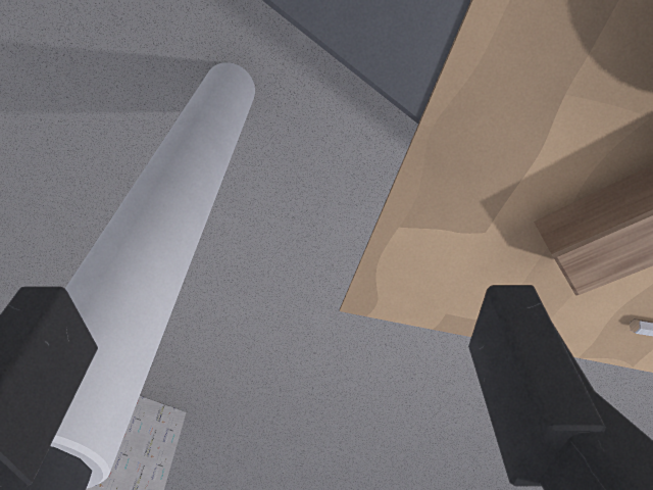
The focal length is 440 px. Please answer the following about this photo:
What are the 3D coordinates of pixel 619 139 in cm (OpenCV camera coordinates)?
(10.1, -3.7, 15.2)

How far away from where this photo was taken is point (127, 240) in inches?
15.64

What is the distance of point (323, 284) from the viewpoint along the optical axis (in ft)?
3.666

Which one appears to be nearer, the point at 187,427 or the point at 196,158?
the point at 196,158

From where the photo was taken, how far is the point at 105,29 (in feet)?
2.415

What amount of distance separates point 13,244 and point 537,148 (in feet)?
4.016

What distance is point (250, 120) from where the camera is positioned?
0.836 meters

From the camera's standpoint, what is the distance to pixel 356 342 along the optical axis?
126.9 cm

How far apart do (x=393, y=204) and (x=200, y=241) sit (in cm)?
92.2

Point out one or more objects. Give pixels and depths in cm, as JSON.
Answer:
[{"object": "block", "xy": [603, 233], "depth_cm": 15.2}]

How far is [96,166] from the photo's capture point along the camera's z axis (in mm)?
910

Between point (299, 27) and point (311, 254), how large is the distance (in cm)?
92.5

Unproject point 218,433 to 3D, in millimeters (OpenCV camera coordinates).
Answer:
(-405, 707, 1647)

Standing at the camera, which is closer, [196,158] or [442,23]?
[442,23]

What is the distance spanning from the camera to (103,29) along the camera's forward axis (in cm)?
73.6

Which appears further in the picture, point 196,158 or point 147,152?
point 147,152

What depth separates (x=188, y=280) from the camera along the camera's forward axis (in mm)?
1120

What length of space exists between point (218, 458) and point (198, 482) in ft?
0.899
